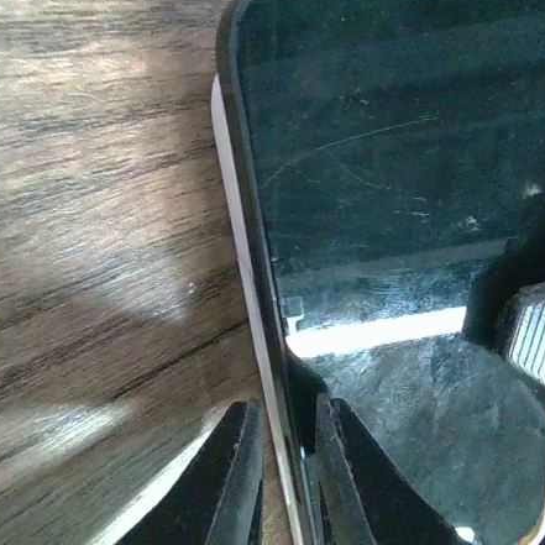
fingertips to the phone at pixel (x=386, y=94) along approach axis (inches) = 0.8
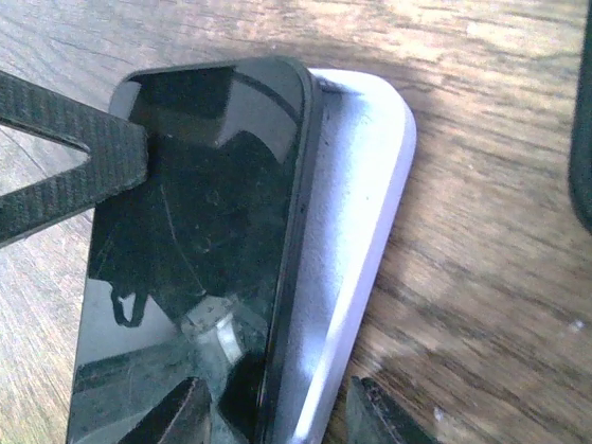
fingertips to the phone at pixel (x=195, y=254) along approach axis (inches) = 0.9
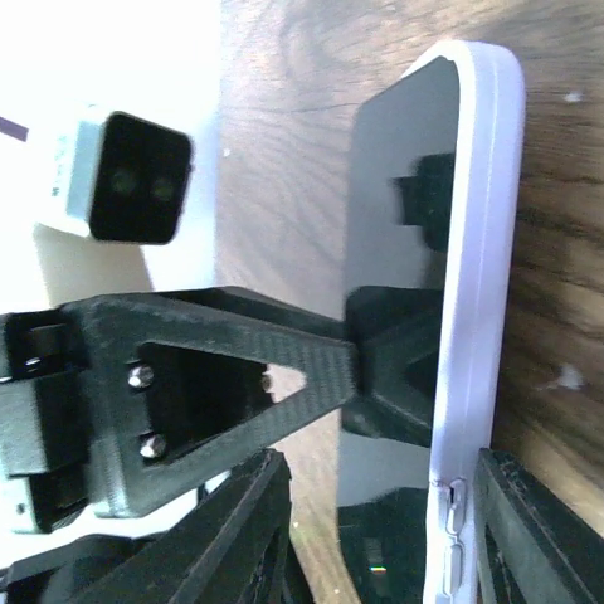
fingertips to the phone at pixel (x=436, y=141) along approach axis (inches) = 1.1
